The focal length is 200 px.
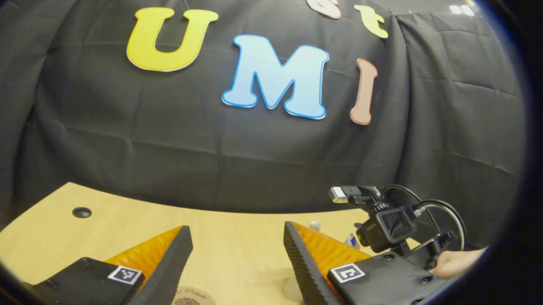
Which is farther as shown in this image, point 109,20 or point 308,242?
point 109,20

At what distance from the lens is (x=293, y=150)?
78.4cm

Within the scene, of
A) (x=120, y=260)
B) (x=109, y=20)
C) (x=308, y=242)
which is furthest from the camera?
(x=109, y=20)

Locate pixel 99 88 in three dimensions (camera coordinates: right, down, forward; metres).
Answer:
(-0.638, -0.271, 0.475)

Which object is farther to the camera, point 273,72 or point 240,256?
point 273,72

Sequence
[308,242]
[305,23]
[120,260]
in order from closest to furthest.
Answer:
[120,260]
[308,242]
[305,23]

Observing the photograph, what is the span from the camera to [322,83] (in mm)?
766

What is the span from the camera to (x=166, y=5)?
19.09 inches

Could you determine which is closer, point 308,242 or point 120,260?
point 120,260

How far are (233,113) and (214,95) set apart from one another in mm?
106

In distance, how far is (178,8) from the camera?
1.673 ft

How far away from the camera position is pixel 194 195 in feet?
2.30

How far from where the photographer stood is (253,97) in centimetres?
70.1

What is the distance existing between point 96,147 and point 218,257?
0.64 meters

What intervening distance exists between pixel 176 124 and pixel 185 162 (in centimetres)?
16.5

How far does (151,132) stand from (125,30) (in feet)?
1.68

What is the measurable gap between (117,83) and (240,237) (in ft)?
2.45

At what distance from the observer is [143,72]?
1.765 feet

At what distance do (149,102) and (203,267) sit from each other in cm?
62.7

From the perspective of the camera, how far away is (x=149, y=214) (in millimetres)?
474

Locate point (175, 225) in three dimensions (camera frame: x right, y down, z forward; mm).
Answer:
(-265, 246, 472)

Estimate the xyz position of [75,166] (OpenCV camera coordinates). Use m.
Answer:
(-0.794, 0.088, 0.487)

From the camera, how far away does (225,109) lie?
679 mm
